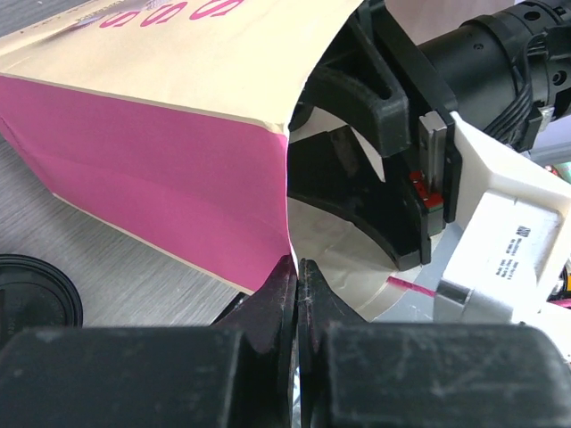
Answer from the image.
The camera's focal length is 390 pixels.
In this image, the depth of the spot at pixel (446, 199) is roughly 158 mm.
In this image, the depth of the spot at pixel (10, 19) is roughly 311 mm.
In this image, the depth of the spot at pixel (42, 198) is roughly 311 mm.
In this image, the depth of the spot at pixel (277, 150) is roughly 106 mm.
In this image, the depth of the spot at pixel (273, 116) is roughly 102 mm.
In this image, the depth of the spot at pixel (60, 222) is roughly 316 mm.
